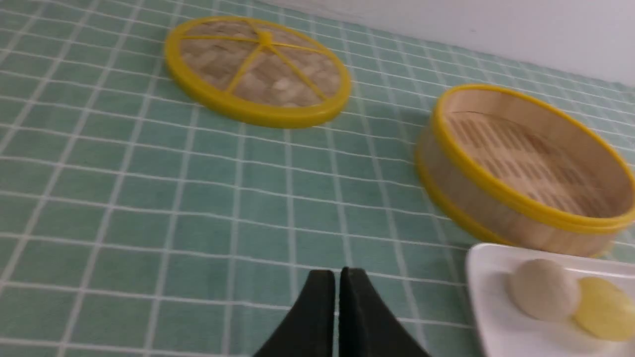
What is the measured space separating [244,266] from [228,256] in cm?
1.5

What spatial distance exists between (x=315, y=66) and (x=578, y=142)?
32.5cm

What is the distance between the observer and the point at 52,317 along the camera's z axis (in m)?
0.287

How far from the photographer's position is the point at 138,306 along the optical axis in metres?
0.307

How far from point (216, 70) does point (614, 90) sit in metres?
0.757

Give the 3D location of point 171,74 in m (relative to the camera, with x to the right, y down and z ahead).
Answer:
(-0.165, -0.122, 0.499)

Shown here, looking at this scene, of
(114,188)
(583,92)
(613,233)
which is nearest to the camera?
(114,188)

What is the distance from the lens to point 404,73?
67.2 cm

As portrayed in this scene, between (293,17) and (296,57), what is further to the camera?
(293,17)

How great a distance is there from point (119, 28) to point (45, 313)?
1.290 feet

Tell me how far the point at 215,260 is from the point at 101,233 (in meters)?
0.087

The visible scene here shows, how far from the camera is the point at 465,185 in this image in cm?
42.4

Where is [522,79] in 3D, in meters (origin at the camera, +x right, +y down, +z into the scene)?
(0.348, -0.180, 0.773)

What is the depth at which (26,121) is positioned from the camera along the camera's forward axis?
1.325 ft

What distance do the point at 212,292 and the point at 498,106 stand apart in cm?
42.3

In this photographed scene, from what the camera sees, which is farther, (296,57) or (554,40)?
(554,40)

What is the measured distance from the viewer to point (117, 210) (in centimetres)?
35.9

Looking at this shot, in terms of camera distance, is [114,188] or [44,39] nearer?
[114,188]

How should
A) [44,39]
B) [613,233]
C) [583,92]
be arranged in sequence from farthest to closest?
[583,92]
[44,39]
[613,233]

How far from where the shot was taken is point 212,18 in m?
0.575

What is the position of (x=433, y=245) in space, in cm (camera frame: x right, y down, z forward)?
(10.5, 5.7, 41.6)

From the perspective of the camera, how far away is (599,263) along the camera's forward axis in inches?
16.69

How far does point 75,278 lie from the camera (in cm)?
31.0
